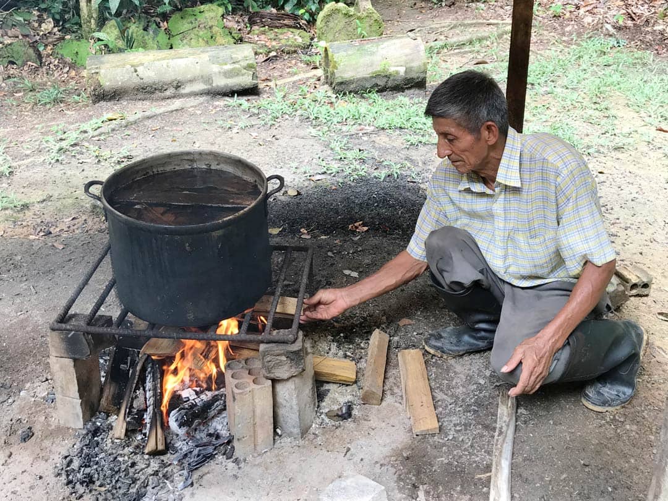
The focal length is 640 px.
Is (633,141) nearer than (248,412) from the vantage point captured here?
No

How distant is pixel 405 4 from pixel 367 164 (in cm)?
606

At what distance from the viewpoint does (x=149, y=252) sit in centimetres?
249

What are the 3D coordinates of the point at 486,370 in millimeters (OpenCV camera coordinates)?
(786, 620, 3277)

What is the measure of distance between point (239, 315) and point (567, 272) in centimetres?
153

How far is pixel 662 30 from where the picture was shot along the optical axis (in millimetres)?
8773

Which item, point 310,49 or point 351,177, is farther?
point 310,49

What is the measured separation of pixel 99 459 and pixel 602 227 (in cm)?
239

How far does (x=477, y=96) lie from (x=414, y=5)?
8469 millimetres

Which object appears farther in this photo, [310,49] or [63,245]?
[310,49]

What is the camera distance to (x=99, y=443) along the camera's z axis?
2.86 meters

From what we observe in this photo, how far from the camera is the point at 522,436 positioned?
2.88 metres

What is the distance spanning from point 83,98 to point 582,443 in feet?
20.6

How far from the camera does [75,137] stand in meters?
6.06

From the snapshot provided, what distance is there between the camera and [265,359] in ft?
8.75

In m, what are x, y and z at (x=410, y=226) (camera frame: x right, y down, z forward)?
(0.55, -0.18, 4.59)

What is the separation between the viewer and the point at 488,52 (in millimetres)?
8266

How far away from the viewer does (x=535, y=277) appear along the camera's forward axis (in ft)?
9.73

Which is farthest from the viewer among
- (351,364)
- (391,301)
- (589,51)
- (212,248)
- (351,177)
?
(589,51)

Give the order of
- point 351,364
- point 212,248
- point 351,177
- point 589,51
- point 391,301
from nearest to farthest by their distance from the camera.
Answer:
1. point 212,248
2. point 351,364
3. point 391,301
4. point 351,177
5. point 589,51

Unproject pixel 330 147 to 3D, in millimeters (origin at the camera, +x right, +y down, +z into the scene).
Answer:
(-31, -944, 5828)

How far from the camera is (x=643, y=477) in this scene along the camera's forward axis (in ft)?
8.78

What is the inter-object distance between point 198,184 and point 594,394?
2.11 m
